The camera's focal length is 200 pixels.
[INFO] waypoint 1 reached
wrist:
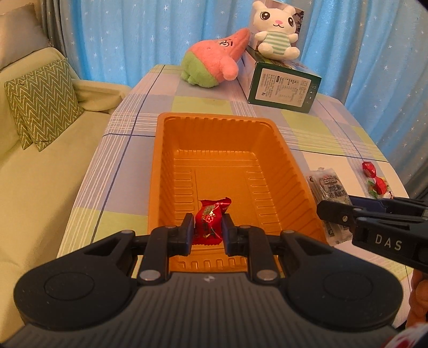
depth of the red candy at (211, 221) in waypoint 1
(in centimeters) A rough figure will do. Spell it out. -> Fourteen centimetres.
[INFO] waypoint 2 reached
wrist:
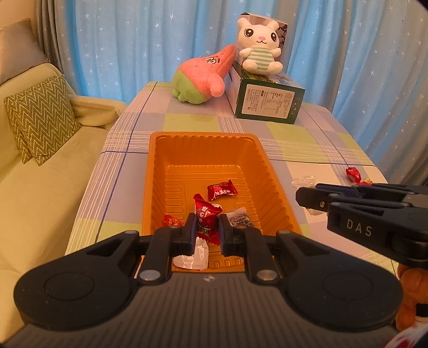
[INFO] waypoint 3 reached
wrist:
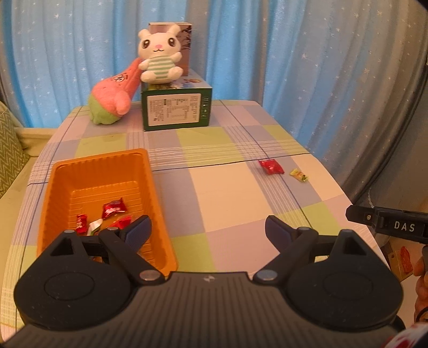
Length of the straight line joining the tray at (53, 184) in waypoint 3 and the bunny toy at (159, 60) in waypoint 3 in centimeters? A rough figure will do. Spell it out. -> Forty-one centimetres.
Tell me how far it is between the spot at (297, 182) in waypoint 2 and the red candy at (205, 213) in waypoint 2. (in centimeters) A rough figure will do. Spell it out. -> Thirty-three centimetres.
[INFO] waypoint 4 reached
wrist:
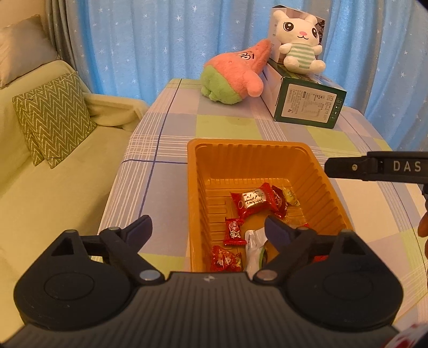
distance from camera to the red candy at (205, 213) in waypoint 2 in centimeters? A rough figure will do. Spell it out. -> Fifteen centimetres.
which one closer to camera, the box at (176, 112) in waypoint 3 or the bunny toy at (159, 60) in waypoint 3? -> The bunny toy.
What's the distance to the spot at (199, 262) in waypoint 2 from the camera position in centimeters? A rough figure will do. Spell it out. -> Twenty-five centimetres.
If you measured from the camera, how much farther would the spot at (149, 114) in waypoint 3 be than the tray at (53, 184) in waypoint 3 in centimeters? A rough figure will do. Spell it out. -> Twenty-four centimetres.
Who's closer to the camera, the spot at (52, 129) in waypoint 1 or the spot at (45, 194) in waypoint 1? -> The spot at (45, 194) in waypoint 1.
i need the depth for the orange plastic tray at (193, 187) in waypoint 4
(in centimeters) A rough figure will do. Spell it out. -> Twenty-four centimetres.
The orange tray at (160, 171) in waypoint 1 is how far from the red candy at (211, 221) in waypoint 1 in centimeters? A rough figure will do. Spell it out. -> Twelve centimetres.
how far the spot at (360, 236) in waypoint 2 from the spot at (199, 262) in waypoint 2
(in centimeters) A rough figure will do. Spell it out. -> Twenty-one centimetres.
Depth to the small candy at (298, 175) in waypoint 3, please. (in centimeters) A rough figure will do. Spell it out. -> Forty-eight centimetres.
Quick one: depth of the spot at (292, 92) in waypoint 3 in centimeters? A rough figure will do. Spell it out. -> Eighty-six centimetres.
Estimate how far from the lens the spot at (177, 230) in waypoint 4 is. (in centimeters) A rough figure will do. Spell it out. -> Twenty-seven centimetres.
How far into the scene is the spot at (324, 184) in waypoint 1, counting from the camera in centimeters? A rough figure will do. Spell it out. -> Eighteen centimetres.
